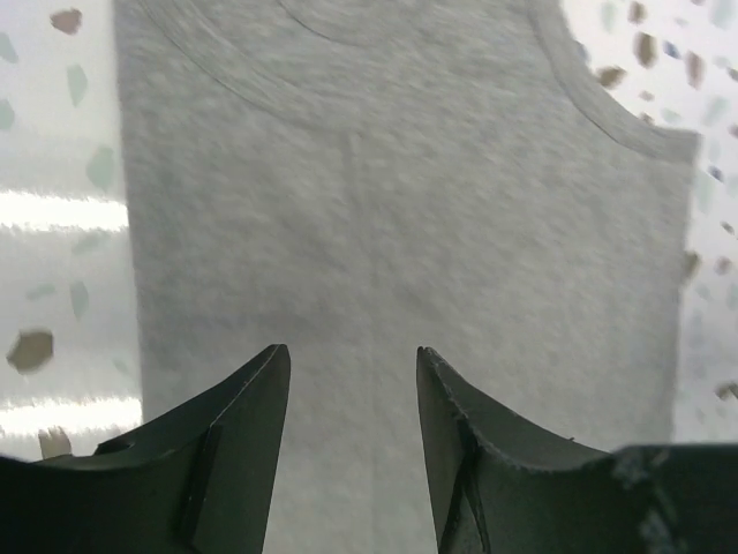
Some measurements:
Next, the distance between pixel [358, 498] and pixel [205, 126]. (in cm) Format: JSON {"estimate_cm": 19.5}
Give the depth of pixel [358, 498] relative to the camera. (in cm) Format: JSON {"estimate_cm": 23.4}
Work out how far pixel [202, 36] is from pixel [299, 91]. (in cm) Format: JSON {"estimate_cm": 4.5}
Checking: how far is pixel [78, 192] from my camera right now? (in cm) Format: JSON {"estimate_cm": 18.1}
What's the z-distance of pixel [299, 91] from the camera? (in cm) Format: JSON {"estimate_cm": 20.3}
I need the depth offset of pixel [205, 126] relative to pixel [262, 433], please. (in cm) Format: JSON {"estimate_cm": 8.3}
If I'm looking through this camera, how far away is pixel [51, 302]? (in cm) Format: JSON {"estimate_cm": 18.2}
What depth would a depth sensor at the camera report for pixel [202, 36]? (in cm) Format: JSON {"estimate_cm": 18.9}
